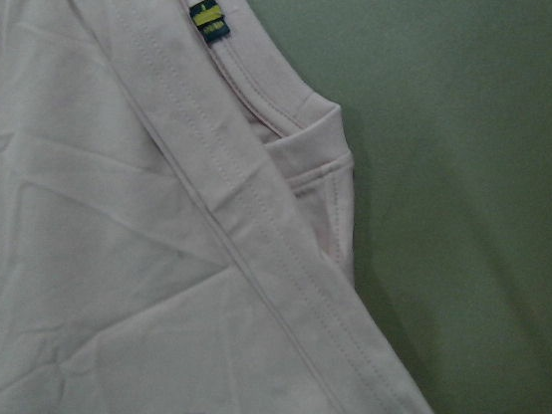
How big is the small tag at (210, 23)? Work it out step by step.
True size ≈ 1.6 cm
Edge pixels: (200, 2), (218, 38)
Size in the image = √((218 - 200)² + (38 - 2)²) = 40 px
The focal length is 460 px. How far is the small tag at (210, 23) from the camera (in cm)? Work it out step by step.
Distance = focal length · true size / size in the image = 460 · 1.6 / 40 = 18.4 cm
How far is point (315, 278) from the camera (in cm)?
18.4
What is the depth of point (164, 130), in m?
0.19
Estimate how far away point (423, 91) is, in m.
0.18
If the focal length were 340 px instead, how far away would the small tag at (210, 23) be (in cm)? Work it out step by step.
Distance = focal length · true size / size in the image = 340 · 1.6 / 40 = 13.6 cm
